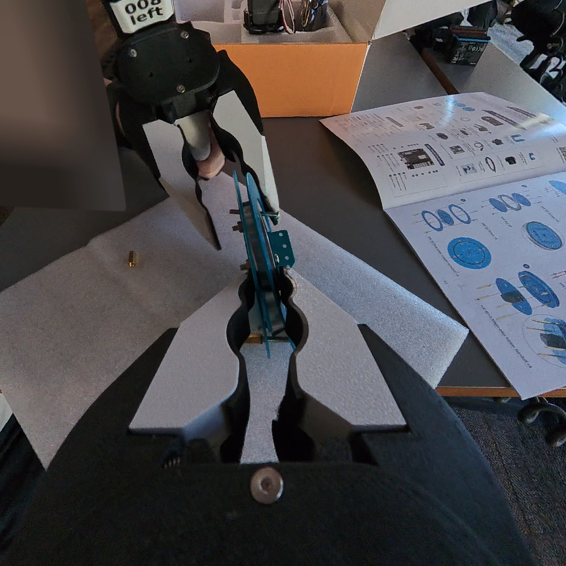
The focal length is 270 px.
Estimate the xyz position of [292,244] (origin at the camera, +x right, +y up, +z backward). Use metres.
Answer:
(0.008, 0.037, -0.274)

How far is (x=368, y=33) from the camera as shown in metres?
0.371

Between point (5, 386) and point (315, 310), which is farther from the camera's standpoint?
point (5, 386)

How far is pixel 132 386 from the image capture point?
7.0 centimetres

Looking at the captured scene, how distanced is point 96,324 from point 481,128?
0.505 meters

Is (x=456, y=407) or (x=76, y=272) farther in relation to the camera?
(x=456, y=407)

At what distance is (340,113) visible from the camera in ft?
1.405

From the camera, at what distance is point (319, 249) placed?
10.67 inches

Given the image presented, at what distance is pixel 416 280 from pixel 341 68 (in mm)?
308

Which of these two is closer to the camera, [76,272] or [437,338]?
[437,338]

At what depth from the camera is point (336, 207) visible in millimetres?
312

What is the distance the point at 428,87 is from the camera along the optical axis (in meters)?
0.499

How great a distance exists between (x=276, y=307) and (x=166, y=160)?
147 mm

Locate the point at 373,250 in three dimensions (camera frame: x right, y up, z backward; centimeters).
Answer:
(8.9, 3.0, -27.8)

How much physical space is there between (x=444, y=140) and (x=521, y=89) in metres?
0.292

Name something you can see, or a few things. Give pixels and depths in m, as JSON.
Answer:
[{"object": "white foam sheet", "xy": [89, 306], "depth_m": 0.221}, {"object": "counter", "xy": [329, 170], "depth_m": 0.351}, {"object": "blue disc assembly", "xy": [258, 254], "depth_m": 0.122}, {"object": "open instruction booklet", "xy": [493, 240], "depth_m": 0.287}, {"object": "brass standoff", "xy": [131, 258], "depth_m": 0.245}]

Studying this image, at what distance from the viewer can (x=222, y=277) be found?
0.245 metres

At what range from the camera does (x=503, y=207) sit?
0.312 m
